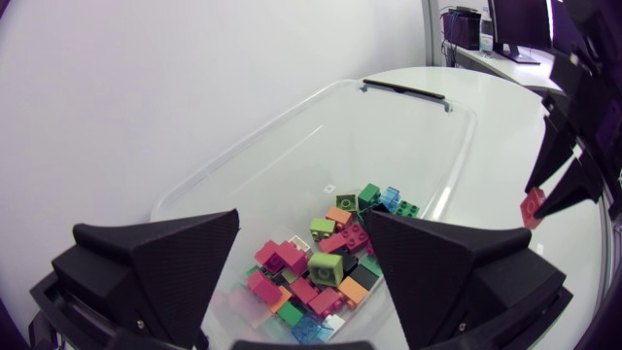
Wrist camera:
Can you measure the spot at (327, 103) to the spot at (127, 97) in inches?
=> Roughly 15 inches in a straight line.
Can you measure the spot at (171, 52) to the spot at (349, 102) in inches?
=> Roughly 14 inches in a straight line.
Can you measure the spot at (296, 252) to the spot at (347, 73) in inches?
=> Roughly 26 inches in a straight line.
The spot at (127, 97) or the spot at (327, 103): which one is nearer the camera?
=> The spot at (327, 103) is in front.
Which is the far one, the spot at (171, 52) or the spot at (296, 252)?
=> The spot at (171, 52) sits farther back.
